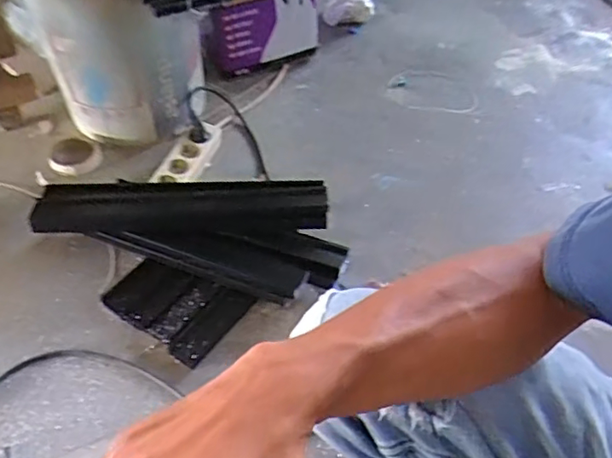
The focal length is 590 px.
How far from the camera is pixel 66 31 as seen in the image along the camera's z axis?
37.16 inches

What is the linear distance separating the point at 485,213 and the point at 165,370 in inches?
22.93

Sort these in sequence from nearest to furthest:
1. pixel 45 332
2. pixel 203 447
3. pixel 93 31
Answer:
1. pixel 203 447
2. pixel 45 332
3. pixel 93 31

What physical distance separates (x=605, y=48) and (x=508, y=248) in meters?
1.041

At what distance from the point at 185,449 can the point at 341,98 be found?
1.011 m

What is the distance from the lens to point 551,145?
3.517 ft

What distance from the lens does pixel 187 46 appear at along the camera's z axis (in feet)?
3.619

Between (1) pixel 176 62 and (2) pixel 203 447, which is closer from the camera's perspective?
(2) pixel 203 447

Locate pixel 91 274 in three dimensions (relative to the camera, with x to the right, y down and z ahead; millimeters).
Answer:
(-335, 71, 914)

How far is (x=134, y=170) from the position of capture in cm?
109.6

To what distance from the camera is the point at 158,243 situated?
34.74 inches

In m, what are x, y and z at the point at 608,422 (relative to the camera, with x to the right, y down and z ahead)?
(0.226, 0.145, 0.438)

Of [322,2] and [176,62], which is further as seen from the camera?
[322,2]

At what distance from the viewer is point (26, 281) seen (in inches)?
35.47

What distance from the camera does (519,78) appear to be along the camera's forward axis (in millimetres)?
1204

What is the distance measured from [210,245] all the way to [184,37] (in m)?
0.435

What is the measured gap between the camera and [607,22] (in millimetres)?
1314

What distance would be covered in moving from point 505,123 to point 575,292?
2.699 ft

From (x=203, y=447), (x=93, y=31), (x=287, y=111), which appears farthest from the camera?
(x=287, y=111)

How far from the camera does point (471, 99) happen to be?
1.167 m

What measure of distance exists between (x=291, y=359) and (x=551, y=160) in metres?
0.887

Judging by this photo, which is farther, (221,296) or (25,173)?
(25,173)

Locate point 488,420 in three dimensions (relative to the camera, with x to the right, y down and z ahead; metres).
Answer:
(0.126, 0.132, 0.404)
